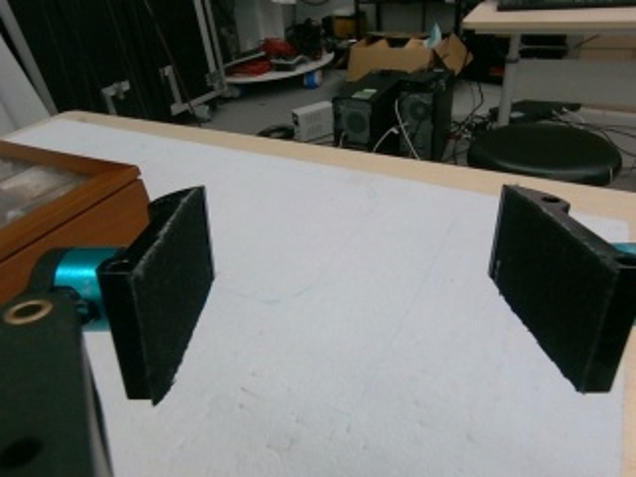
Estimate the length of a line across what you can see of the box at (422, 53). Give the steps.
True span ≈ 70.2 cm
Edge pixels: (351, 58), (466, 51)
Apparent span = √((466 - 351)² + (58 - 51)²) = 115 px
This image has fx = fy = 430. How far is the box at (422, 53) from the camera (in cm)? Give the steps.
Depth = focal length · true span / apparent span = 430 · 70.2 / 115 = 262.5 cm
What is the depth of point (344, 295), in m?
0.30
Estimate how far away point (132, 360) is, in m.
0.08
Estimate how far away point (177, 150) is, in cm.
54.5
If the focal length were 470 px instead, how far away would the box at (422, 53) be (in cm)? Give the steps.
Depth = focal length · true span / apparent span = 470 · 70.2 / 115 = 286.9 cm
